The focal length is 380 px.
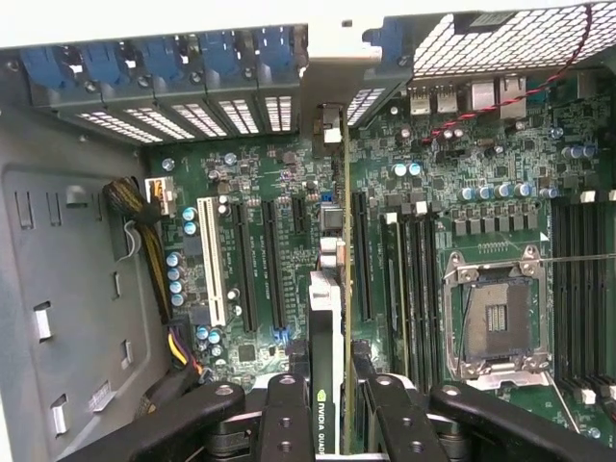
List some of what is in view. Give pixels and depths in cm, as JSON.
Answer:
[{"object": "motherboard", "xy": [461, 193], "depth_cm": 26.0}]

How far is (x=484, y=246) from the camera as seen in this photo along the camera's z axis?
0.27m

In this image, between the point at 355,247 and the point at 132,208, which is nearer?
the point at 132,208

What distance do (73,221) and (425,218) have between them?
205mm

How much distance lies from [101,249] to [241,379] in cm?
13.8

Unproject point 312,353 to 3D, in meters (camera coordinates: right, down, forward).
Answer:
(0.002, 0.041, 0.133)

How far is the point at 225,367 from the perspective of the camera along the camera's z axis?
0.889 feet

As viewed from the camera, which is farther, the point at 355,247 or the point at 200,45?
the point at 355,247

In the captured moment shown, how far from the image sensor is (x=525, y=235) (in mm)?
272

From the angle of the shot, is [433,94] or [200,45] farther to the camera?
[433,94]

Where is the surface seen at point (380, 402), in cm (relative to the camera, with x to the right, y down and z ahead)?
(1.8, 4.2, 9.5)

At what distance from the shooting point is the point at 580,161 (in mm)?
269

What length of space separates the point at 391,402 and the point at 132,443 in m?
0.06

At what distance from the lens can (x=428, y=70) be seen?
0.21 meters

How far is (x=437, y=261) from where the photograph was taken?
0.27 meters

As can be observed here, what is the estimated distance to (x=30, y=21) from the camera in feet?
0.34

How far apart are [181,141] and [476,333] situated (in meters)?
0.25

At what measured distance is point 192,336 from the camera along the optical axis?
0.26m
